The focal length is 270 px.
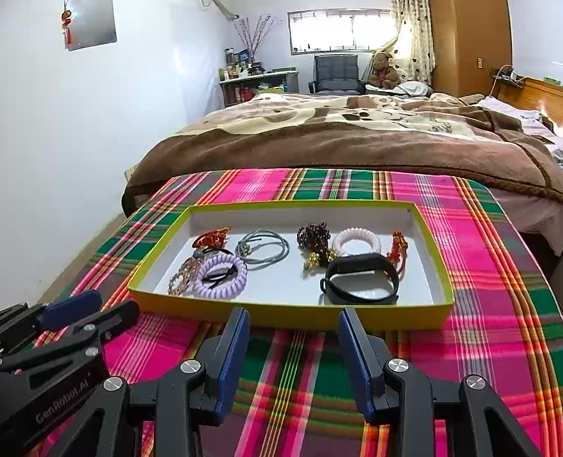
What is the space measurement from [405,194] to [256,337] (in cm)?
29.3

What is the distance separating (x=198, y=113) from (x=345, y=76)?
1507mm

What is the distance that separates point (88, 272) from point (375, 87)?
9.066 feet

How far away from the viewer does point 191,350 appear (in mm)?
193

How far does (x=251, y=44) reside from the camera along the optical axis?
2504 millimetres

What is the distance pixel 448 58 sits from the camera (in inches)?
64.17

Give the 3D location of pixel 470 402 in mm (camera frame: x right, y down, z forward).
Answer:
(54, 49, 50)

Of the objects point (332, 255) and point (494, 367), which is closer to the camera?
point (494, 367)

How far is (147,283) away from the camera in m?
0.25

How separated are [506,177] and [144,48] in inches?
86.82

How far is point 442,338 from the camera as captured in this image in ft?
0.56

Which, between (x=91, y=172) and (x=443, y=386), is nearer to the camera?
(x=443, y=386)

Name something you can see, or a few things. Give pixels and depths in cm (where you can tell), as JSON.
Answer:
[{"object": "black wristband", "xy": [361, 285], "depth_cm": 22.9}, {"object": "yellow-rimmed tray", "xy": [293, 315], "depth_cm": 18.7}, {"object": "purple coil hair tie", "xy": [220, 279]}, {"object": "pink coil tie", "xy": [357, 239]}]

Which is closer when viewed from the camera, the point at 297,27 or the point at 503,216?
the point at 503,216

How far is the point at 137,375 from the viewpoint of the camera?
0.571 ft

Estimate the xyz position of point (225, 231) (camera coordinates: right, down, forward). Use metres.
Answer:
(-0.066, 0.003, 0.308)

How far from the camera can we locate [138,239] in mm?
351

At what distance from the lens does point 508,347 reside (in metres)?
0.14
